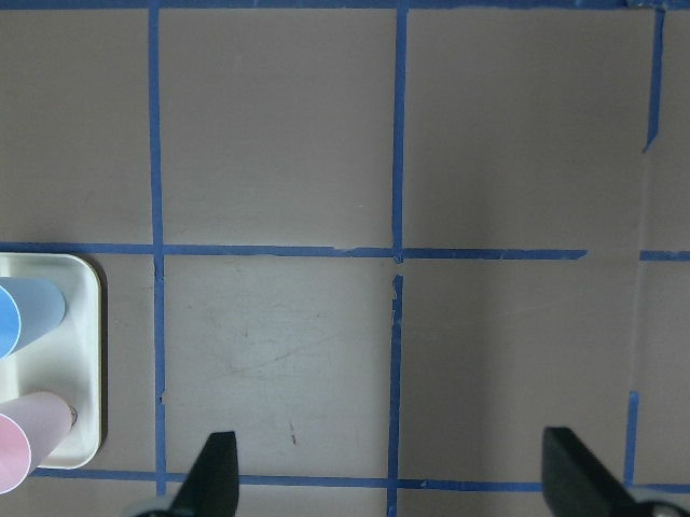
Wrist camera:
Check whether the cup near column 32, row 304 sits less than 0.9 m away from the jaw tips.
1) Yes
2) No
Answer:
1
